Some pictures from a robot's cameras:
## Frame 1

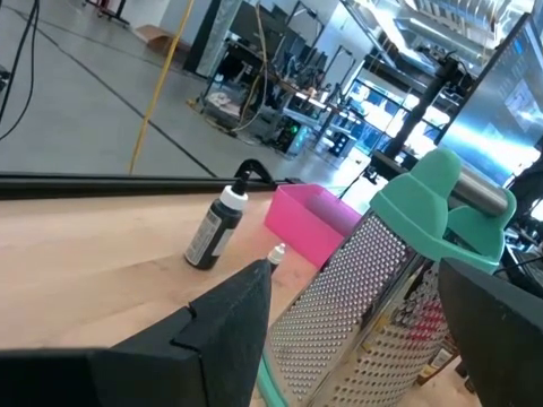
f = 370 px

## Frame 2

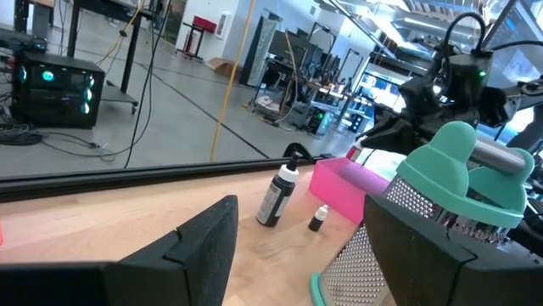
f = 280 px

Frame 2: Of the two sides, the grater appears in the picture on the right.
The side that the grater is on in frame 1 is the right.
